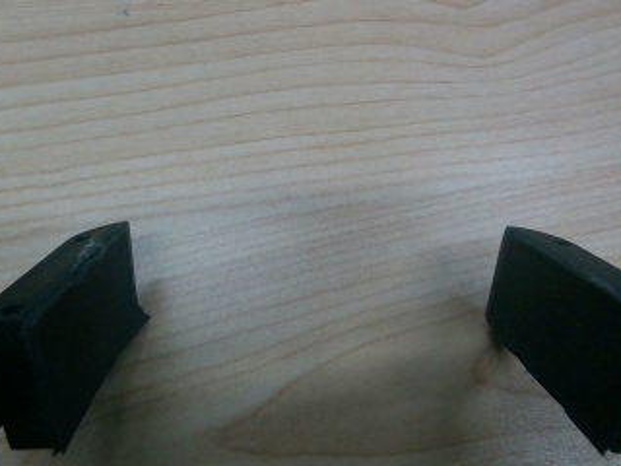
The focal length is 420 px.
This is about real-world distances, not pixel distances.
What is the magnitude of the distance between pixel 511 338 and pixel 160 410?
0.07 m

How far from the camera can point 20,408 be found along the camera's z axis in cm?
5.9

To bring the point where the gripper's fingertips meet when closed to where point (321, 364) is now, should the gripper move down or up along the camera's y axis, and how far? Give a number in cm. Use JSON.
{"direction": "down", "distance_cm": 2.2}

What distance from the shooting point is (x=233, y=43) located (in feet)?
0.46

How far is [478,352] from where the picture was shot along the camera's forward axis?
100 millimetres

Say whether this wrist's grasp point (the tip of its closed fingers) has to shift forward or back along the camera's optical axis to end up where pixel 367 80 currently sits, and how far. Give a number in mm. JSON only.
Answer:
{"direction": "forward", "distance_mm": 22}

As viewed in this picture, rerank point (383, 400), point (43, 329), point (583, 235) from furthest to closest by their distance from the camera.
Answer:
1. point (583, 235)
2. point (383, 400)
3. point (43, 329)

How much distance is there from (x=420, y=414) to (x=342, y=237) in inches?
1.75

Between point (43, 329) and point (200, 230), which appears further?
point (200, 230)

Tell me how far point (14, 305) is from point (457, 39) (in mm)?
150

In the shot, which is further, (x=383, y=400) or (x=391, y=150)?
(x=391, y=150)

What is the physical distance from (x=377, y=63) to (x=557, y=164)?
0.06 meters

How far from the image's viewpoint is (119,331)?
78mm

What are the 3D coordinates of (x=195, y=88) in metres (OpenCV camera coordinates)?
(-0.036, -0.045, 0.129)

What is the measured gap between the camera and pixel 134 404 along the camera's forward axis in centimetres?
8.8

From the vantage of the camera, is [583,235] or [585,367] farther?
[583,235]

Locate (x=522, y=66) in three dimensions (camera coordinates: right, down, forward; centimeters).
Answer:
(6.9, -5.4, 14.3)

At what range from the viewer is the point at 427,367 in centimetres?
9.7

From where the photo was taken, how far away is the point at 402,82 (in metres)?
0.14

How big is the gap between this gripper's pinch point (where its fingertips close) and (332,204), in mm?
16

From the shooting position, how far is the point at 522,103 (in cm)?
13.6

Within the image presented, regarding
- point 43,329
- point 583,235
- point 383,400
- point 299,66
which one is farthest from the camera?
point 299,66

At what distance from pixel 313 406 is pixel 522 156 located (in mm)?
92

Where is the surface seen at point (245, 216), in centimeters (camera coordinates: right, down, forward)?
(-1.7, -0.4, 11.1)

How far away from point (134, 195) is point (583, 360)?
10.4cm

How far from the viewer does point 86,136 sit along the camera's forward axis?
0.387 ft

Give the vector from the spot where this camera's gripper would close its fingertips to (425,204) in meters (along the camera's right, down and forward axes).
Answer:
(0.031, -0.015, 0.003)
